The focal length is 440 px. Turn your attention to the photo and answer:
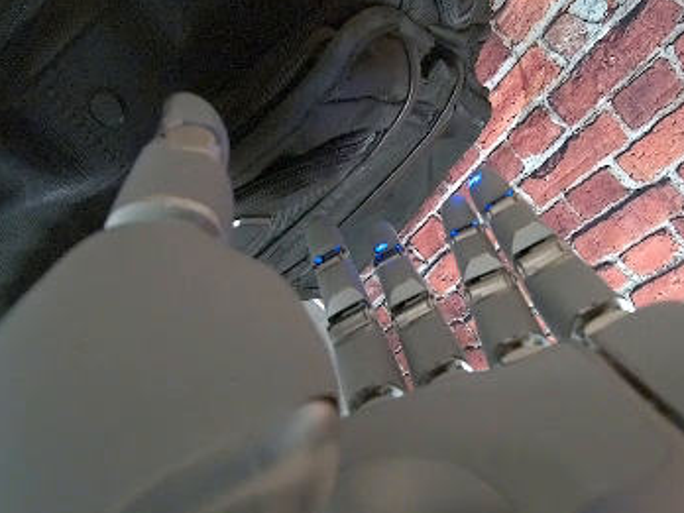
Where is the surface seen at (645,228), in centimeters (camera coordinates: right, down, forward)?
(49.9, -4.1, 66.1)

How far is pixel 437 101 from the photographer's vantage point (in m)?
0.346

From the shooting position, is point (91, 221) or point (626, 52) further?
point (626, 52)

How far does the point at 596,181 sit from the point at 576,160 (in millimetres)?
46

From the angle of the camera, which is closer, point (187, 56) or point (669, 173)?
point (187, 56)

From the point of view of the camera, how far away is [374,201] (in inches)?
17.12

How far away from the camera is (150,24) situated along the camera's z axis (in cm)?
17.3

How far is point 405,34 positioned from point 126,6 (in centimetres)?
12.9

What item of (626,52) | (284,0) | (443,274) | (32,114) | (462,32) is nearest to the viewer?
(32,114)

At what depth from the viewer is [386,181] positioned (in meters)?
0.409

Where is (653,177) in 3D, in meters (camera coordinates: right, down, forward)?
(0.480, -0.111, 0.619)

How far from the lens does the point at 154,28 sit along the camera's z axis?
0.173 m

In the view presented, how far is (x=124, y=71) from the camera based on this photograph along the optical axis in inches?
6.82

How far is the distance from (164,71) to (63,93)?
34 mm

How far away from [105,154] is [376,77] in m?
0.114

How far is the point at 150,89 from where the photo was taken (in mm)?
177

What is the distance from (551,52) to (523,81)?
0.180 ft

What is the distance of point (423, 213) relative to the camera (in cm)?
87.3

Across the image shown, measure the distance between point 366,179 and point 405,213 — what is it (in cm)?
14.6

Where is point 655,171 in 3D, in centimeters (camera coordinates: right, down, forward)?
(47.9, -11.8, 61.4)

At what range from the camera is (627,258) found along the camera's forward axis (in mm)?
701

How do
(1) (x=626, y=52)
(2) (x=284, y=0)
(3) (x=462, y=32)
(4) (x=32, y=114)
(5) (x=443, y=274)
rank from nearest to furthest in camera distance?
(4) (x=32, y=114), (2) (x=284, y=0), (3) (x=462, y=32), (1) (x=626, y=52), (5) (x=443, y=274)

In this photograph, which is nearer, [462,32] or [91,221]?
[91,221]
